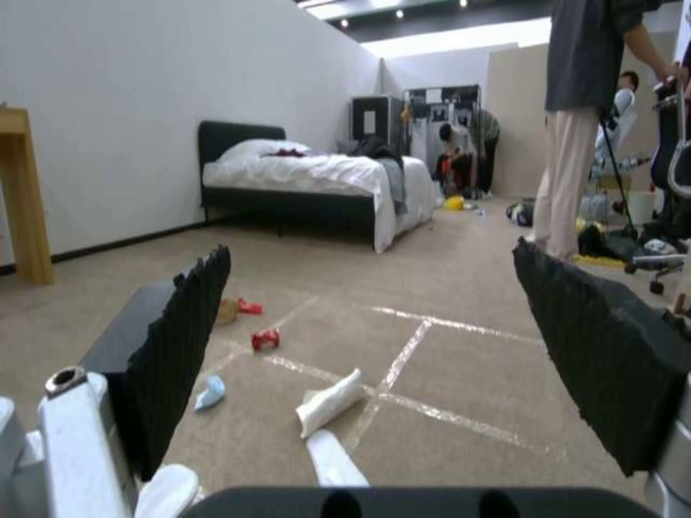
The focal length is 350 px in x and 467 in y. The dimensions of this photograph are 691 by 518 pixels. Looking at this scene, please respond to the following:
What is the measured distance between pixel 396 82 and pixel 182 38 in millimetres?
4913

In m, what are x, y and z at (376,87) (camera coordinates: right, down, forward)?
(0.657, -2.744, 7.572)

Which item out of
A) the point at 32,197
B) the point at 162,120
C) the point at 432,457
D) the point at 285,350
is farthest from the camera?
the point at 162,120

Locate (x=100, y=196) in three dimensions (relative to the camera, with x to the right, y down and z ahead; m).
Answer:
(-1.966, -0.362, 2.788)

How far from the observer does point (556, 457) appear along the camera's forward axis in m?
0.92

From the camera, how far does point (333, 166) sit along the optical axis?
9.781 feet

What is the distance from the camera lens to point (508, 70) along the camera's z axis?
569.9 centimetres

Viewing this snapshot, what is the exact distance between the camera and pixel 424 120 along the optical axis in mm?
5947

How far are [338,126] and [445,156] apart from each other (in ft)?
6.14

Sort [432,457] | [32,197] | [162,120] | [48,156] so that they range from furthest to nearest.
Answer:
[162,120], [48,156], [32,197], [432,457]

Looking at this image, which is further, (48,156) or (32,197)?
(48,156)

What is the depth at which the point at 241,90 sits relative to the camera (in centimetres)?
409.8

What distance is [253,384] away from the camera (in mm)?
1229

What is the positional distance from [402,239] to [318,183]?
0.85 metres

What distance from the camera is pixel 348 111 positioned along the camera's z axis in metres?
6.45

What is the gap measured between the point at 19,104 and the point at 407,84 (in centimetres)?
628.1

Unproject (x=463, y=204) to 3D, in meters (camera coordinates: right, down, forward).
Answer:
(1.587, -0.531, 4.763)

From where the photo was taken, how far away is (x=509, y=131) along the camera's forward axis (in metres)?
5.81

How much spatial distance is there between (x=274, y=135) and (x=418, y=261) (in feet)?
9.15

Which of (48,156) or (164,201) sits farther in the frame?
(164,201)

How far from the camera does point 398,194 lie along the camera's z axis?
9.787ft

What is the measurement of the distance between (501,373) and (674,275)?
1706mm

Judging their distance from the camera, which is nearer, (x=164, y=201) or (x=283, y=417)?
(x=283, y=417)
